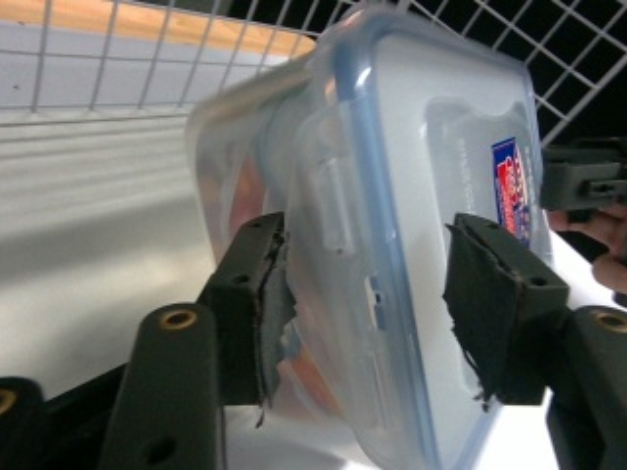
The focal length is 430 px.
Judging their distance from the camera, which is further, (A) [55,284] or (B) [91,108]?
(B) [91,108]

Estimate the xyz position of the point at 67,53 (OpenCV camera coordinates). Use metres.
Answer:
(-0.134, -0.099, 0.235)

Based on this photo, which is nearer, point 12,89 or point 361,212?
point 361,212

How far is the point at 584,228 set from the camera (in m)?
0.28

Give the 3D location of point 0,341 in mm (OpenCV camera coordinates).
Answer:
(-88, 30, 122)

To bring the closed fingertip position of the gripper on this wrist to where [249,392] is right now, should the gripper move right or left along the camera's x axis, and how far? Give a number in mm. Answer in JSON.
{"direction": "left", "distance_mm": 25}

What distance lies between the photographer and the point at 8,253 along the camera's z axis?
0.14m

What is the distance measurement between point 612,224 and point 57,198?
314 millimetres

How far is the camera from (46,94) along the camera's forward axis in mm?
203

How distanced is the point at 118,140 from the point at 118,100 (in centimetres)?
3.5

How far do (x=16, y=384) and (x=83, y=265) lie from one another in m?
0.10

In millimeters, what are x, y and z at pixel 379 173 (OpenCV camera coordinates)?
(14, -13, 92)

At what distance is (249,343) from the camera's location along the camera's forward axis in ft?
0.25

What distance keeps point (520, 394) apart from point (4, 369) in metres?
0.13

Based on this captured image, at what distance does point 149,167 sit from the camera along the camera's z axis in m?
0.20

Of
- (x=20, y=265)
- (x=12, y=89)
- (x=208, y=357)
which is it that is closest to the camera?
(x=208, y=357)

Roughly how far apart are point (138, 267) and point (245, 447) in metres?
0.07

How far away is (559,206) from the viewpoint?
22.6 cm

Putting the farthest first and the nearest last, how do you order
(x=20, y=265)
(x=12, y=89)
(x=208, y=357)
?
(x=12, y=89), (x=20, y=265), (x=208, y=357)

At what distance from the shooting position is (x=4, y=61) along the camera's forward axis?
20.6 centimetres

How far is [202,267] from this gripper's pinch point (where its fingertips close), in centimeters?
8.6

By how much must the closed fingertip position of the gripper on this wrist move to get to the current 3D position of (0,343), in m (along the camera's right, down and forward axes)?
(-0.102, 0.023, 0.009)

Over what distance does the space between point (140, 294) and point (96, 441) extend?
0.322ft

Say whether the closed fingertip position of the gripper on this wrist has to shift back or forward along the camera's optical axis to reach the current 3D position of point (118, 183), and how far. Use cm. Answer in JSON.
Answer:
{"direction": "forward", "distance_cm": 7.2}

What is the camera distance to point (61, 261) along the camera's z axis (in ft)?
0.48

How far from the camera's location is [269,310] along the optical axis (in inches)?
3.25

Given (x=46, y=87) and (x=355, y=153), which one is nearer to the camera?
(x=355, y=153)
